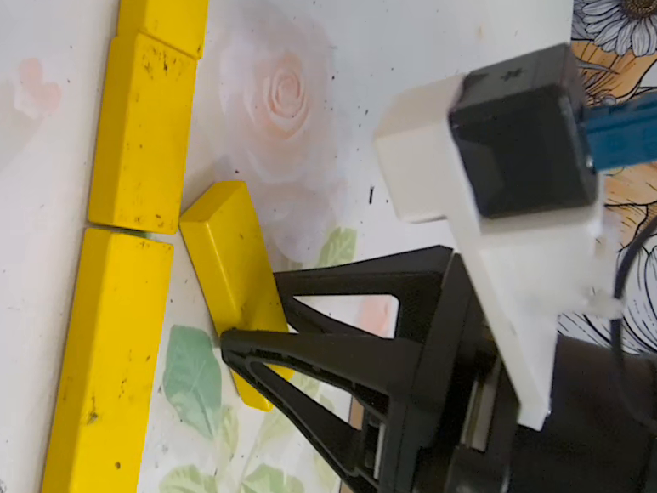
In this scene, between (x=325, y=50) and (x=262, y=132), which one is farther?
(x=325, y=50)

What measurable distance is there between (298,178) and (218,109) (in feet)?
0.201

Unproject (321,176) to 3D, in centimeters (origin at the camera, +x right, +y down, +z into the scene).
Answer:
(-0.6, -3.2, 28.7)

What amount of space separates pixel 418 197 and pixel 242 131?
86 millimetres

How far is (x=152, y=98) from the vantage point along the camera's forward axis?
0.175 m

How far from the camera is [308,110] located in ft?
0.891

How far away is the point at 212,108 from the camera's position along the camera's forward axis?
8.49 inches

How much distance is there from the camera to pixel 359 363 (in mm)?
210

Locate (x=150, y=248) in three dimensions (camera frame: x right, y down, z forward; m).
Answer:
(-0.058, 0.001, 0.178)

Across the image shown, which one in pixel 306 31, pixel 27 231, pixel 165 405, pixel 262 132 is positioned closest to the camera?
pixel 27 231

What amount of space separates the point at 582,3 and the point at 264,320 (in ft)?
2.468

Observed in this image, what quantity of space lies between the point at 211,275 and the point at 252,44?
9.2 centimetres

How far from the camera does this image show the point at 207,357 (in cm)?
22.5

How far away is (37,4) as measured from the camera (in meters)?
0.145

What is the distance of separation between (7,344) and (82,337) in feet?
0.074

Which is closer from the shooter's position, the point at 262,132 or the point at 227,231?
the point at 227,231

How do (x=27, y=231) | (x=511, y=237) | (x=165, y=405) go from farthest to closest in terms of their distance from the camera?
(x=165, y=405), (x=511, y=237), (x=27, y=231)

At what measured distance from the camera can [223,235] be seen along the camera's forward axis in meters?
0.210

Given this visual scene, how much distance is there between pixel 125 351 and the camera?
172 millimetres

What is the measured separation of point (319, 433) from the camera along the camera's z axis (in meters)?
0.237

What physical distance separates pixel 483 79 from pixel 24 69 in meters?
0.130

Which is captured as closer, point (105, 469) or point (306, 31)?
point (105, 469)

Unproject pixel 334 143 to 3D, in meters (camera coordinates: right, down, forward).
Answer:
(0.000, -0.049, 0.294)
